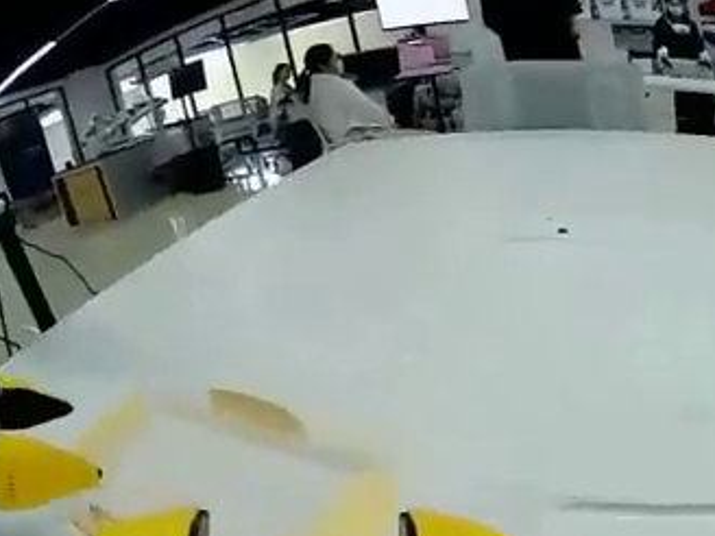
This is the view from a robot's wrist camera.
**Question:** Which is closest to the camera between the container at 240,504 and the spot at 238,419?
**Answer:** Of the two, the container at 240,504 and the spot at 238,419, the one nearest the camera is the container at 240,504.

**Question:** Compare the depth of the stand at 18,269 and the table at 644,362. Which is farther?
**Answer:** Between the stand at 18,269 and the table at 644,362, the one lying at greater depth is the stand.

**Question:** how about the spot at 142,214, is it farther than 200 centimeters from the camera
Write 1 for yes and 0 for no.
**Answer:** 1

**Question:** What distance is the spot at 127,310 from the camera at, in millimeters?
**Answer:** The distance from the camera to the spot at 127,310 is 433 millimeters.

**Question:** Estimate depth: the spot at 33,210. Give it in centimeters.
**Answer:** From the viewpoint of this photo, the spot at 33,210 is 474.6 centimeters away.

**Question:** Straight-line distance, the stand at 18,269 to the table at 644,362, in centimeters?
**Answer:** The segment joining the stand at 18,269 and the table at 644,362 has a length of 81.2 centimeters.

